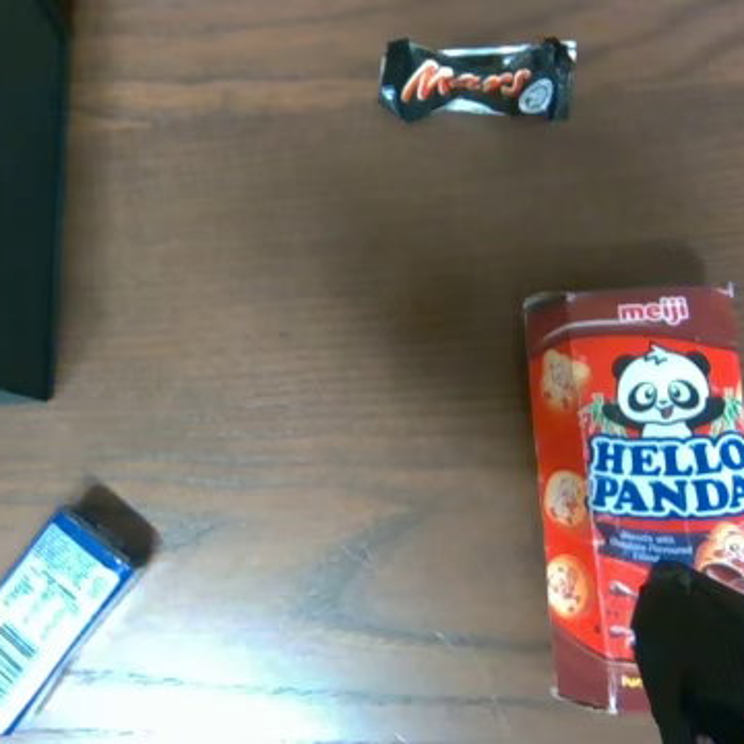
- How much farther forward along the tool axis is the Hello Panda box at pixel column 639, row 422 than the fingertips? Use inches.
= 5.1
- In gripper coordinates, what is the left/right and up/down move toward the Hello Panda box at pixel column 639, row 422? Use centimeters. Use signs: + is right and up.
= [11.4, -4.1]
